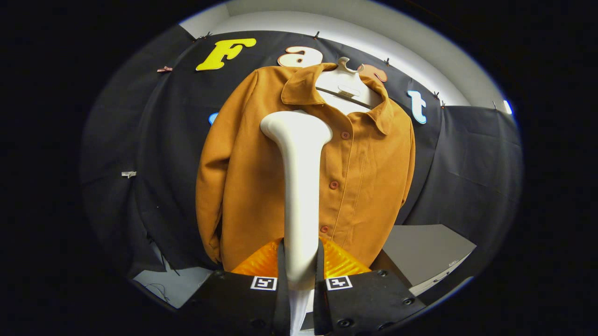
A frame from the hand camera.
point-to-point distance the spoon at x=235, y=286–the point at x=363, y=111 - not in frame
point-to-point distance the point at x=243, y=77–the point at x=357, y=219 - 0.758 m
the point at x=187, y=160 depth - 0.542 m
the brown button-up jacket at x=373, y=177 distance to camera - 0.270 m
